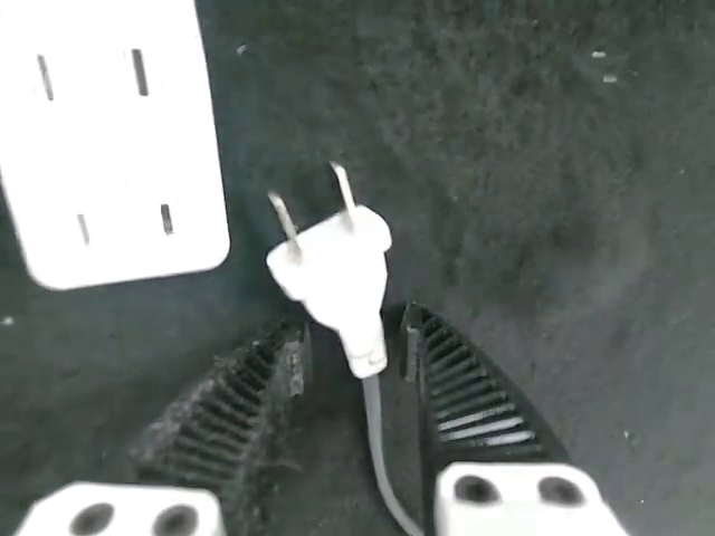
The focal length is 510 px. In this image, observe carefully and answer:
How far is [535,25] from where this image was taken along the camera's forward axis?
0.350ft

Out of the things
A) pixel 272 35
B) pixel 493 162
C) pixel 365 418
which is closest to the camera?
pixel 272 35

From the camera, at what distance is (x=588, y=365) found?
162mm

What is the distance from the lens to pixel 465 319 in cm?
13.6

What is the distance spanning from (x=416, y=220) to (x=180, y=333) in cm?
5.8

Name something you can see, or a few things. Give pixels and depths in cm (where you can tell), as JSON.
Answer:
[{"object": "white outlet block", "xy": [112, 144]}, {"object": "white two-prong plug", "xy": [333, 262], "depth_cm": 10.7}, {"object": "black counter", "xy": [558, 168], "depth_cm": 12.5}]

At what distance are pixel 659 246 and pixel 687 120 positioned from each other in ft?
0.12

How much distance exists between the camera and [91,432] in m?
0.11

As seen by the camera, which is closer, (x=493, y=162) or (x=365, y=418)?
(x=493, y=162)

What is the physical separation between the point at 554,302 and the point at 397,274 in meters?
0.05

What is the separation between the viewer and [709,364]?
18.7 centimetres

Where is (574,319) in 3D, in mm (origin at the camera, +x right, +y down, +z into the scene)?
(66, 17, 151)

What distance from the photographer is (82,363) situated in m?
0.10

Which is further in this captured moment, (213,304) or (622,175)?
(622,175)

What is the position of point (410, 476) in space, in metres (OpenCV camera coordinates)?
(0.018, 0.066, 0.156)

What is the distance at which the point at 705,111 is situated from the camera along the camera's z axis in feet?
0.44

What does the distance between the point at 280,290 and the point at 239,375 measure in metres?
0.02

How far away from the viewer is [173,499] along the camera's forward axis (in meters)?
0.07
